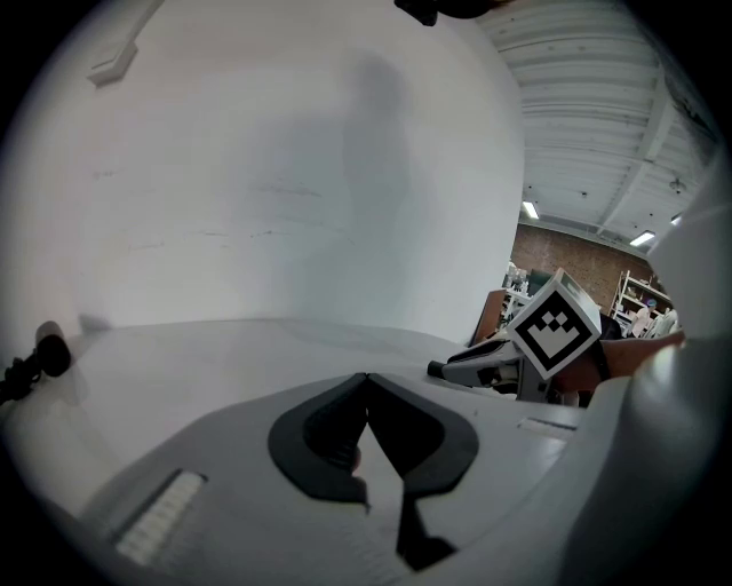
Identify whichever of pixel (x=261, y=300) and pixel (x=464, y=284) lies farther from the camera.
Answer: Pixel (x=464, y=284).
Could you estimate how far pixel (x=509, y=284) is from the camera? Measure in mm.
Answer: 2541 millimetres.
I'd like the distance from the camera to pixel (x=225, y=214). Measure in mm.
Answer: 251 millimetres.
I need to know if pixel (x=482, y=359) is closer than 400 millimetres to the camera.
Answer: Yep.
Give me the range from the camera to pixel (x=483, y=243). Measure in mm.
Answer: 746 millimetres.
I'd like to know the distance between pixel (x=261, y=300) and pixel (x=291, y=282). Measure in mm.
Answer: 76 millimetres.
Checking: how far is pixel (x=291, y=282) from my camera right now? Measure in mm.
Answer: 361 millimetres.
